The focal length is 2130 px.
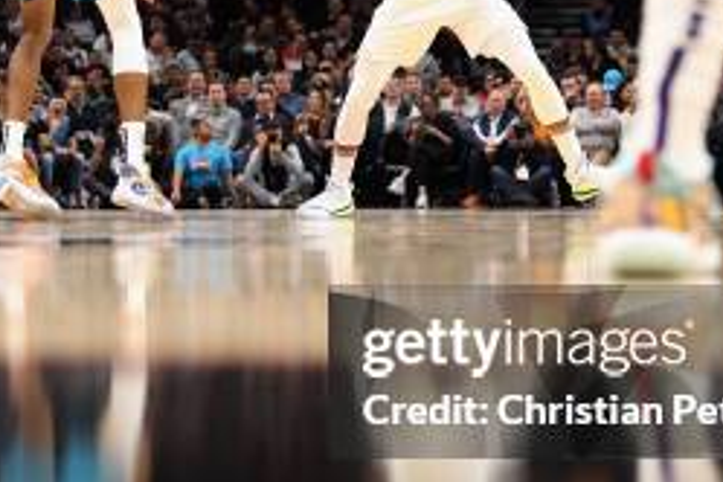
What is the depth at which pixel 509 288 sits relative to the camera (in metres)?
3.78

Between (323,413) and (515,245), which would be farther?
(515,245)

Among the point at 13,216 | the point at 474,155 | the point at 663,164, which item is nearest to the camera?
the point at 663,164

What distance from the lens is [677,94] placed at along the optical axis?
8.54 ft

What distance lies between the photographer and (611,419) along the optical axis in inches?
85.3

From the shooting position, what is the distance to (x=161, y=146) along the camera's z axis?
55.0 feet

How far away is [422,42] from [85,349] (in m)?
6.17

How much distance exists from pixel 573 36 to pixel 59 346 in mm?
21313

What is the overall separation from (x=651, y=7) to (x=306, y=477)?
3.47ft

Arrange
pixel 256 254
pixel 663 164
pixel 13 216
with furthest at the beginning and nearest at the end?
pixel 13 216 > pixel 256 254 > pixel 663 164

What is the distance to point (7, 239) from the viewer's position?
19.7 ft

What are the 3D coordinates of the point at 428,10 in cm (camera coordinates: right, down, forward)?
(27, -95, 881)

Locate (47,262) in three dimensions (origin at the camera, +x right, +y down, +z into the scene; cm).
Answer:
(-72, 5, 484)

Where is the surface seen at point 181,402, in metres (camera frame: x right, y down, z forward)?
(-0.20, 0.18, 2.31)

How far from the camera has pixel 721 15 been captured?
2.62m

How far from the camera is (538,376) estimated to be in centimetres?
235

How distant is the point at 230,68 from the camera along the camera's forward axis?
2152 cm

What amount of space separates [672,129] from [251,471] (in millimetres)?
936

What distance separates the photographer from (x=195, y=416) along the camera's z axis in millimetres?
2186

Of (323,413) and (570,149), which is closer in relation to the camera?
(323,413)

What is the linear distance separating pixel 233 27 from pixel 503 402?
20572mm

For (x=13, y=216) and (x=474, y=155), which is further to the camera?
(x=474, y=155)

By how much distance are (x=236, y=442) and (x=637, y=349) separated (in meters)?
0.84
